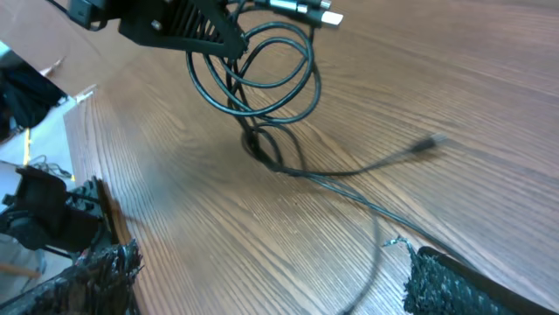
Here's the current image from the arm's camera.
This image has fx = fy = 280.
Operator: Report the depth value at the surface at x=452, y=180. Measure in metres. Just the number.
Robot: 0.337
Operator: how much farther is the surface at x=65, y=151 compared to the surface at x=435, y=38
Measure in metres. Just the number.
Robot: 1.847
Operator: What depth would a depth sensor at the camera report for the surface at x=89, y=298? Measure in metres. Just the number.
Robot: 0.072
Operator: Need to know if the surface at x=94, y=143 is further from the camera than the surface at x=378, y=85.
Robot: Yes
